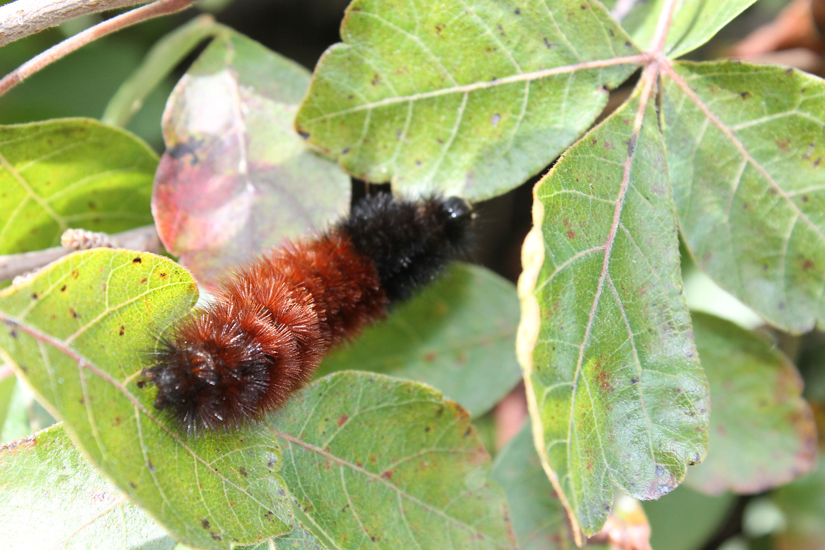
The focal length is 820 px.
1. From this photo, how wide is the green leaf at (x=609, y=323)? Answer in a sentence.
Width-wise, the green leaf at (x=609, y=323) comes in at 1.7 centimeters.
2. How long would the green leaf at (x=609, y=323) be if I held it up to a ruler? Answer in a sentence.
Lengthwise, the green leaf at (x=609, y=323) comes in at around 4.7 centimeters.
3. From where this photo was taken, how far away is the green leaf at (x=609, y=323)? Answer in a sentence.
The distance from the camera to the green leaf at (x=609, y=323) is 8.5 centimeters.
